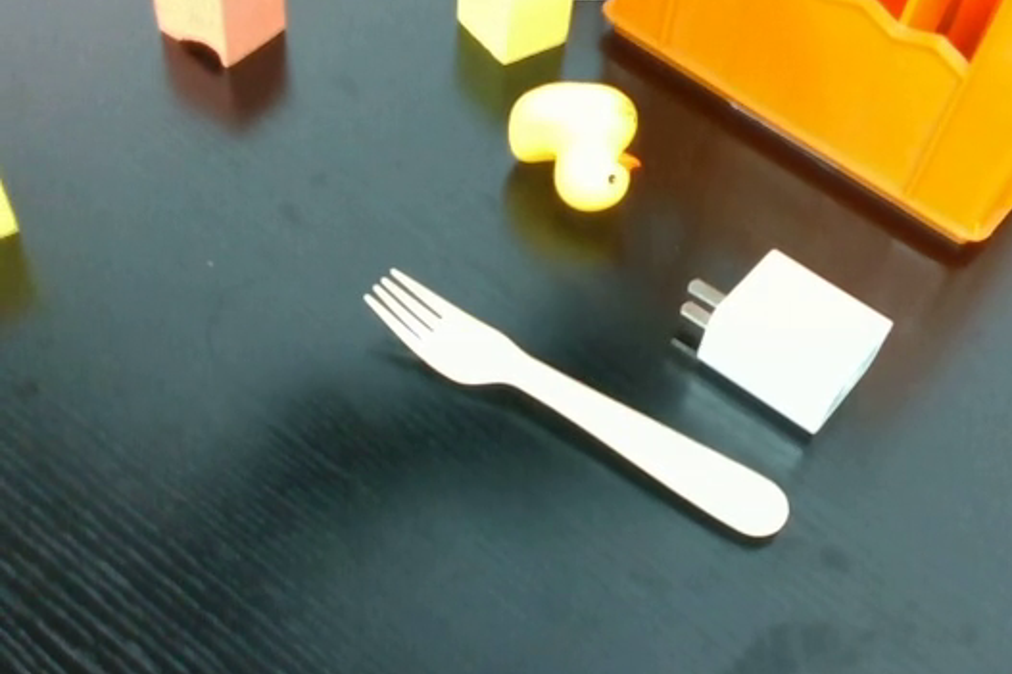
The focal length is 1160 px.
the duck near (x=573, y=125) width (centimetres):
5
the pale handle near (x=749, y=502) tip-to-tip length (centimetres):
11
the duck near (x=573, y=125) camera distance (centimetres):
45
